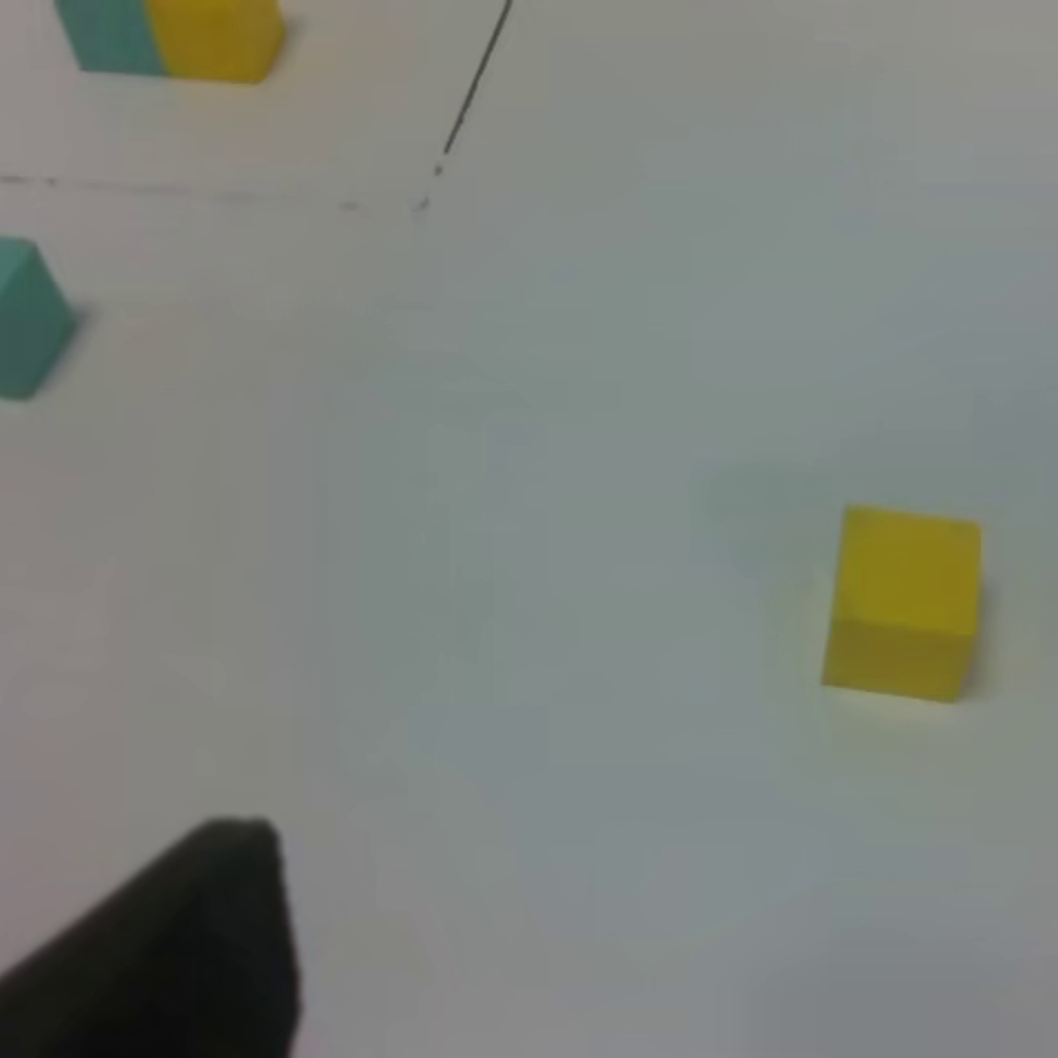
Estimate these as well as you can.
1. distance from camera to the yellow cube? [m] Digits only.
0.380
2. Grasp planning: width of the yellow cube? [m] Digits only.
0.041
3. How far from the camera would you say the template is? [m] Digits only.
0.568
